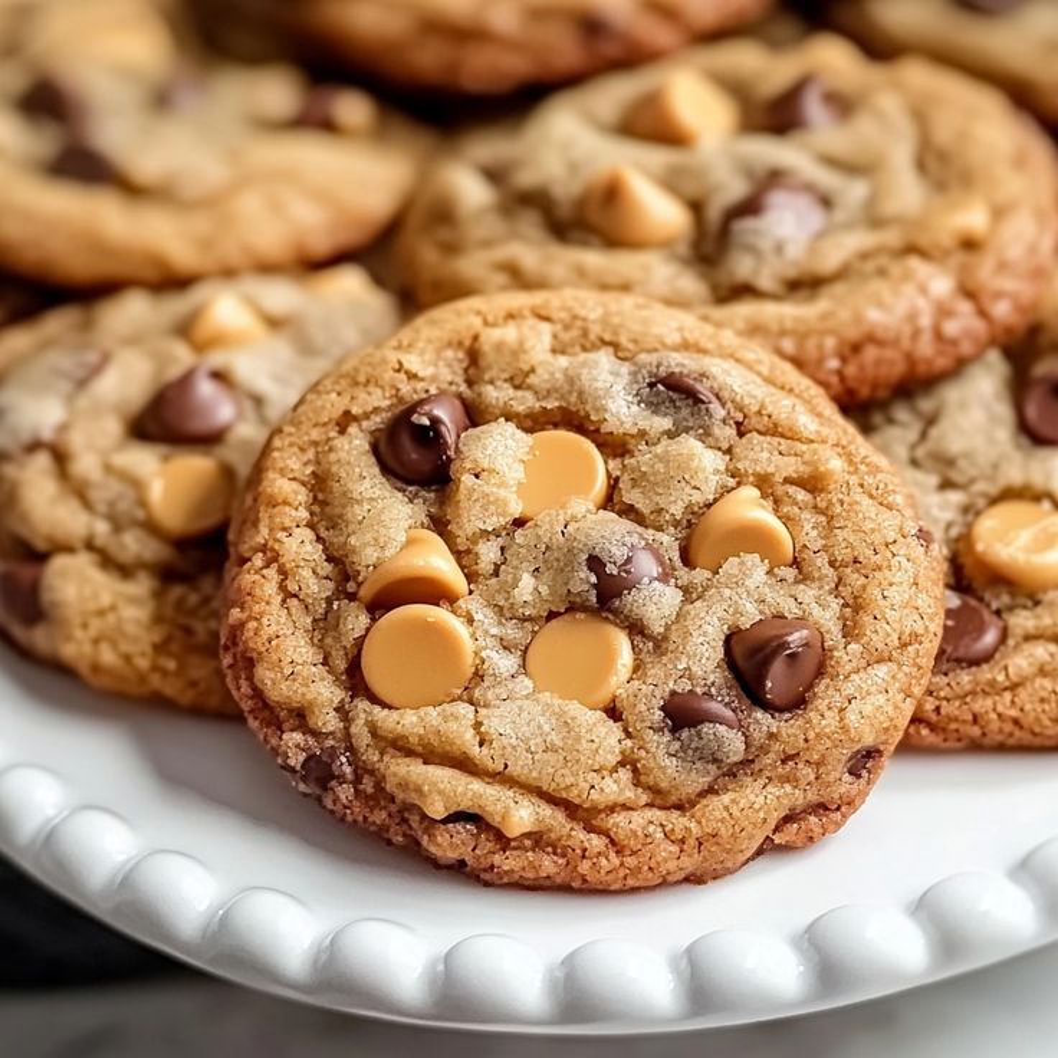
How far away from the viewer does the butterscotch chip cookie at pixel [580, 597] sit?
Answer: about 216 millimetres
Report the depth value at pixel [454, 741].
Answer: about 211 millimetres
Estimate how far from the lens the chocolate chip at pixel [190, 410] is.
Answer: about 242 millimetres
